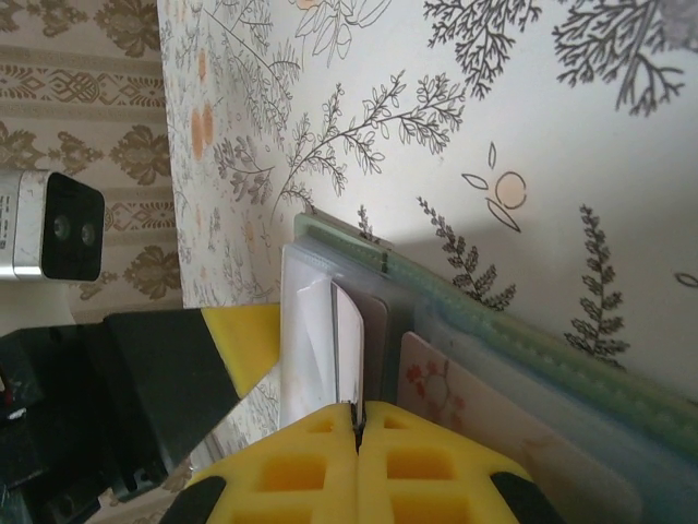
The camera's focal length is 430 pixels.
Could you tell me how far apart point (448, 80) and point (28, 360) really are? No need to be exact.

Roughly 145 mm in a straight line.

Could you tell me how far apart point (26, 310) and point (501, 210) really are? No need to be exact.

Roughly 180 mm in a straight line.

Could you tell me how far apart point (59, 142) and point (63, 481) really are? No need to be exact.

Roughly 438 mm in a straight line.

Point (26, 310) vs point (501, 210): is the first one nearer the camera?

no

